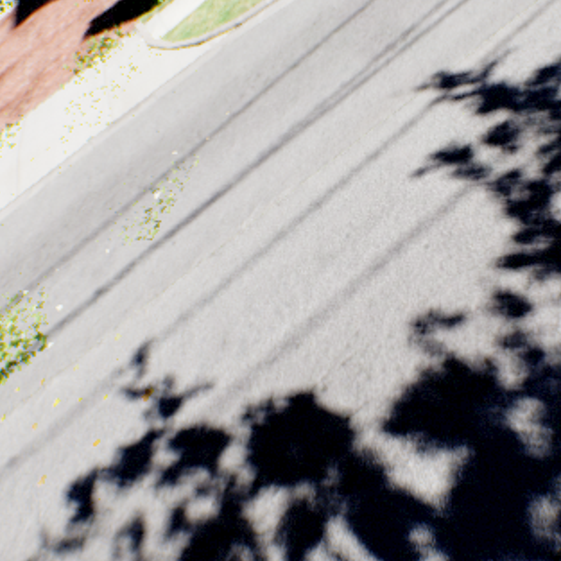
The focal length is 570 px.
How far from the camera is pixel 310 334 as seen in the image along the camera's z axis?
525cm

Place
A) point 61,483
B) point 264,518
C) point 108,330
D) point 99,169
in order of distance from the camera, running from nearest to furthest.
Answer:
point 264,518, point 61,483, point 108,330, point 99,169

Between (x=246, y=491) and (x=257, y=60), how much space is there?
20.6 feet

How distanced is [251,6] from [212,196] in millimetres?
4293

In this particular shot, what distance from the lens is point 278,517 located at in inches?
179

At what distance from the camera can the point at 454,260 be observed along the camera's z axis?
185 inches

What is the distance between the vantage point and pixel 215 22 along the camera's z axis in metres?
10.1

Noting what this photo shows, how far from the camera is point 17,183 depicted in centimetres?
1115

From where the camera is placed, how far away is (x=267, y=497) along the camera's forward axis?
4697mm

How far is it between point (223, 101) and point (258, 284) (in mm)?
3750

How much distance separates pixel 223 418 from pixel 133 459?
3.29ft

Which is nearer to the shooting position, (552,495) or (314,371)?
(552,495)

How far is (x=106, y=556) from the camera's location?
17.7 ft

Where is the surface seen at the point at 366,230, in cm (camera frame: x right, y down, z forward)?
(86, -50, 549)

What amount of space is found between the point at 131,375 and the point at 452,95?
4451 mm

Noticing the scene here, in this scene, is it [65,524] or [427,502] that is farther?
[65,524]

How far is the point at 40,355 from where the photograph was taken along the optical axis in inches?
302

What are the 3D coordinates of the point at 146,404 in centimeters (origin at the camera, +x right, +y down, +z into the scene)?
(-123, 115, 608)

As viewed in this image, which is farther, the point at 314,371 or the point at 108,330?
the point at 108,330

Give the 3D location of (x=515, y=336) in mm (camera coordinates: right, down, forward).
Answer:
(1741, 407, 4061)

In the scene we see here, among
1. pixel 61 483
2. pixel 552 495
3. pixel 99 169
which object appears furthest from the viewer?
pixel 99 169

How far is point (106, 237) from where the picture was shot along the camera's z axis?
8309mm

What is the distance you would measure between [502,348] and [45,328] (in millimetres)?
5906
